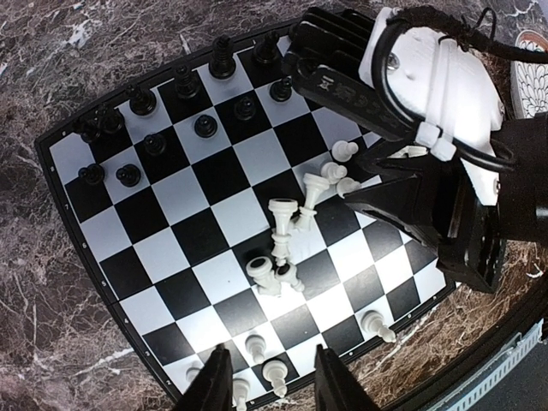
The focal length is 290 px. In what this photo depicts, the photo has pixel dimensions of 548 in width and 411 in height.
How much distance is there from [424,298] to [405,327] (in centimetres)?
3.2

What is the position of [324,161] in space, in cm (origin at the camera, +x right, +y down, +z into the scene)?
(4.2, -3.3, 21.1)

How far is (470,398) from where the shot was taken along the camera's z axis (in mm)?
279

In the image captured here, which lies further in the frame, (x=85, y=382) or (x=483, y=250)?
(x=85, y=382)

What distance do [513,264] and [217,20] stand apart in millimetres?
426

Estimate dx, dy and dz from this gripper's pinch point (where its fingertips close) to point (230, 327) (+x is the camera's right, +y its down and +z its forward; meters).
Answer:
(-0.029, 0.037, 0.115)

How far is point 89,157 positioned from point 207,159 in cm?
8.9

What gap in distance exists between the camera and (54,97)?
0.190m

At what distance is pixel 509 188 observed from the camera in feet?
0.304

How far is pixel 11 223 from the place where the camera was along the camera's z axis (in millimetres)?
190

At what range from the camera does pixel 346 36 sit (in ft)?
0.265

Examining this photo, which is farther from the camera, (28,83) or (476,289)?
(28,83)

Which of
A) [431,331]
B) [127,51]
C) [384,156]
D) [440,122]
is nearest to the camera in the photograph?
[440,122]

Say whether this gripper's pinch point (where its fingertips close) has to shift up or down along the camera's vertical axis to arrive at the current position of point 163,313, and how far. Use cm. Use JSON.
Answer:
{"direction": "down", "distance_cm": 2.5}

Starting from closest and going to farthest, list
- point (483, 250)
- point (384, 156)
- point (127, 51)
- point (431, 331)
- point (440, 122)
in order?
point (440, 122)
point (483, 250)
point (384, 156)
point (127, 51)
point (431, 331)

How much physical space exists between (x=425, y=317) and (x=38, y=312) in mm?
372

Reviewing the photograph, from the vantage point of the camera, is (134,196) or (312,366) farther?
(312,366)

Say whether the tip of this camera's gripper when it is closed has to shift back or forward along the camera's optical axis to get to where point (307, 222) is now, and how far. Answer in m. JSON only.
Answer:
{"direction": "forward", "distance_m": 0.108}

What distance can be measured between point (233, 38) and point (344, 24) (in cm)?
14.1

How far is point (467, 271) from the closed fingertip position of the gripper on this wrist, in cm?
8.6

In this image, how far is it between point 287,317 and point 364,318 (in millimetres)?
66

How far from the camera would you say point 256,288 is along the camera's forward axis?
0.684ft

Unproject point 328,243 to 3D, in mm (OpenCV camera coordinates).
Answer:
(46, 27, 215)

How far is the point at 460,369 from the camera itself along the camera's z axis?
27.3cm

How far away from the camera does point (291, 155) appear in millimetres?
207

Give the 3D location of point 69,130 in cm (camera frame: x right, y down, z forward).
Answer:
(-14.7, -5.7, 18.1)

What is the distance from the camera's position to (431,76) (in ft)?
0.252
